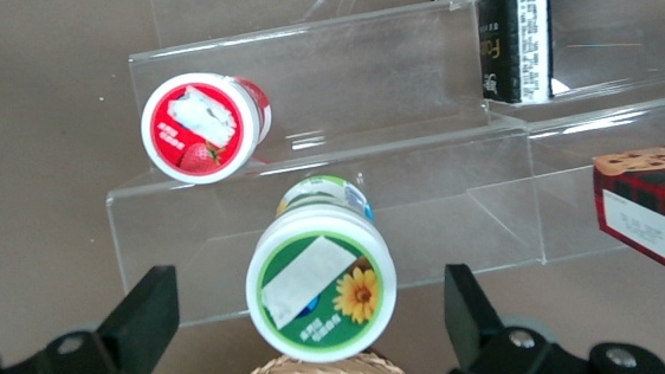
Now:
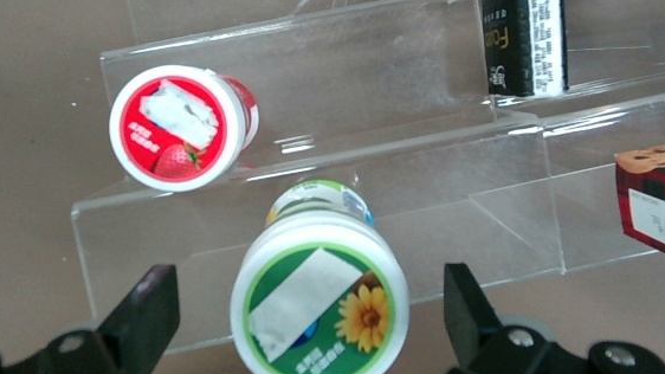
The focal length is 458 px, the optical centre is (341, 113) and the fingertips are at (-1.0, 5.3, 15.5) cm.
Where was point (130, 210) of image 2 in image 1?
[158, 199]
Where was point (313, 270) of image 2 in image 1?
[315, 254]
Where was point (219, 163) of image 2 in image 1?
[236, 160]
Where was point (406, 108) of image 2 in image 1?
[407, 109]
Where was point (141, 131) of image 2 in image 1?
[168, 131]
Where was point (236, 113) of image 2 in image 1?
[251, 115]
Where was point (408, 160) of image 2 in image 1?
[405, 159]
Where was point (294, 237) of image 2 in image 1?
[299, 226]
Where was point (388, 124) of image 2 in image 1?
[390, 124]
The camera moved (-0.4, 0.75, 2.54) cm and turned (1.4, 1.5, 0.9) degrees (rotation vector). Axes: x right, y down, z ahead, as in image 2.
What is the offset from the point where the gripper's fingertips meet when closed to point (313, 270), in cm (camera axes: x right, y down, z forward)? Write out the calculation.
In image 1: (315, 254)
Lens distortion: small
With the camera's turn undone = (315, 254) rotated by (-1.4, -1.5, -0.9) degrees = (305, 267)
Disparity in x = 305 − 313 = -8 px, too small to triangulate
Depth ≈ 13.4 cm
Right of the camera = (x − centre x) × depth / focal length = (313 − 341) × 13.4 / 458 = -0.8 cm
Down from the camera = (y − centre y) × depth / focal length = (270 − 113) × 13.4 / 458 = 4.6 cm
Offset = (right, down, depth) − fingertips = (-0.8, 4.6, 13.4) − (-1.0, 5.3, 15.5) = (0.2, -0.7, -2.1) cm
Would closing now pinch that exact spot? yes
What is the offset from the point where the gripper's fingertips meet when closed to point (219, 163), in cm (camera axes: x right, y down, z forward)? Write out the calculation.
In image 1: (236, 160)
Lens distortion: small
With the camera's turn undone = (236, 160) rotated by (-1.4, -1.5, -0.9) degrees = (224, 173)
Disparity in y = 173 − 163 = 10 px
Pixels from centre = 173 − 113 = 60 px
Depth = (focal length × move down − pixels from centre × move ahead) / disparity = (458 × 0.75 − 60 × 2.54) / 10 = (343.5 − 152.4) / 10 = 191.1 / 10 = 19.1 cm
Right of the camera = (x − centre x) × depth / focal length = (219 − 341) × 19.1 / 458 = -5.1 cm
Down from the camera = (y − centre y) × depth / focal length = (163 − 113) × 19.1 / 458 = 2.1 cm
Offset = (right, down, depth) − fingertips = (-5.1, 2.1, 19.1) − (-1.0, 5.3, 15.5) = (-4.1, -3.2, 3.6) cm
Would closing now pinch that exact spot? no
